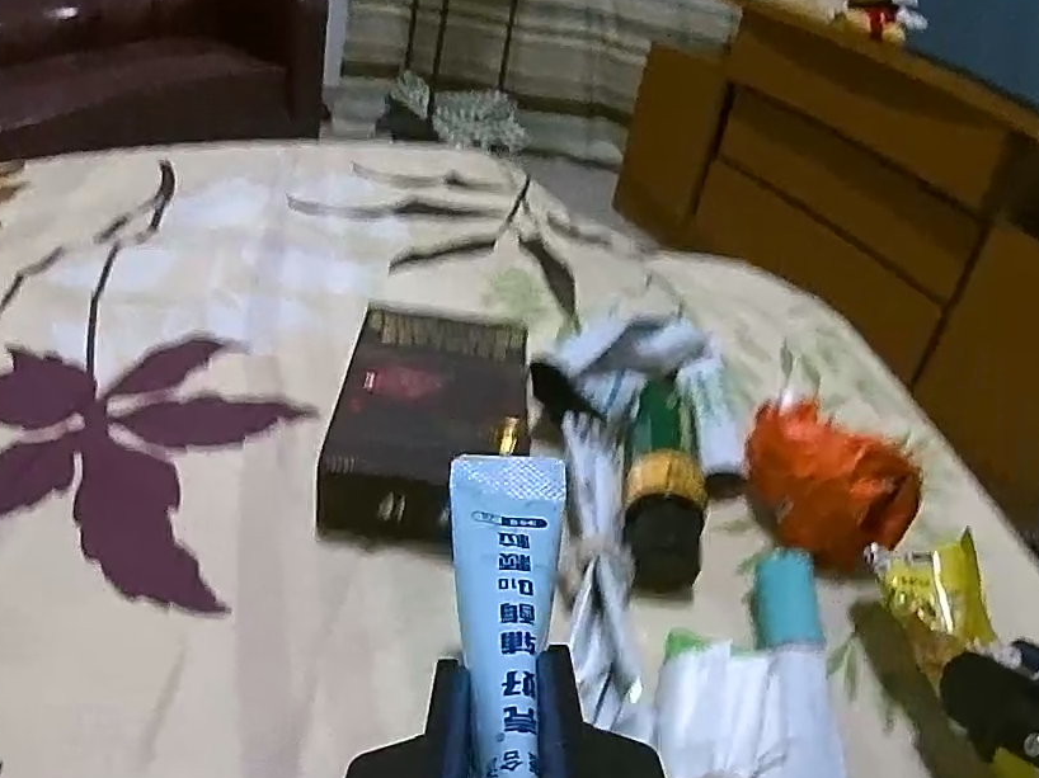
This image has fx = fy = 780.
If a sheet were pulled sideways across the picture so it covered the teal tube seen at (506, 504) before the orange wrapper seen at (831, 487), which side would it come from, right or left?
left

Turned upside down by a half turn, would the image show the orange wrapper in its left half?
yes

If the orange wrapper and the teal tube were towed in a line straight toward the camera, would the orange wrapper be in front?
no

